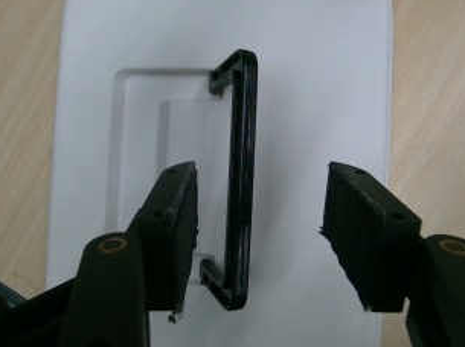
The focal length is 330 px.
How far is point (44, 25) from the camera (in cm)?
20.8
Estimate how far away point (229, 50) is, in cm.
17.2
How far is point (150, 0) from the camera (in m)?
0.175
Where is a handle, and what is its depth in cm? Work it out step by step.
Position in the image: (241, 172)
Endpoints: (223, 306), (235, 52)
Apparent size = √((235 - 223)² + (306 - 52)²) = 254 px
Real size ≈ 10.6 cm
Distance = focal length · real size / apparent size = 330 · 10.6 / 254 = 13.8 cm
